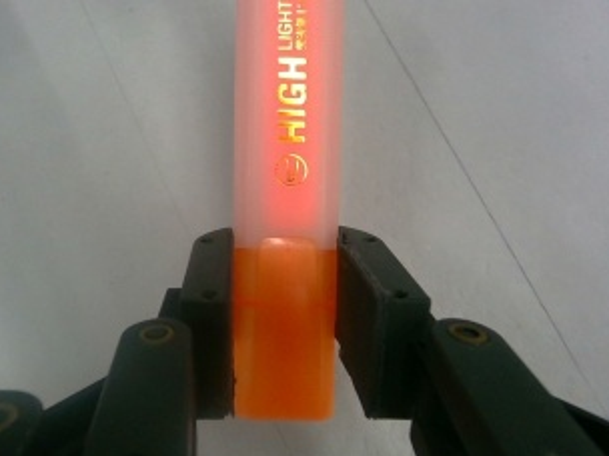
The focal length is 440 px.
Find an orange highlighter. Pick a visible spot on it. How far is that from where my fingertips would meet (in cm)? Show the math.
Where the fingertips would meet: pixel (279, 272), depth ~ 11.2 cm
Orange highlighter: pixel (289, 29), depth ~ 7.8 cm
Forward = object depth - fingertip depth = 7.8 - 11.2 = -3.4 cm
Right of the fingertips ~ -0.1 cm
Down from the fingertips ~ -4.6 cm
Straight-line distance = sqrt(forward**2 + right**2 + down**2) = sqrt((-3.4)**2 + (-0.1)**2 + (-4.6)**2) = 5.7 cm
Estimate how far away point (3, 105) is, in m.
0.16
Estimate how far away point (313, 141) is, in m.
0.08
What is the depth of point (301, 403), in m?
0.08
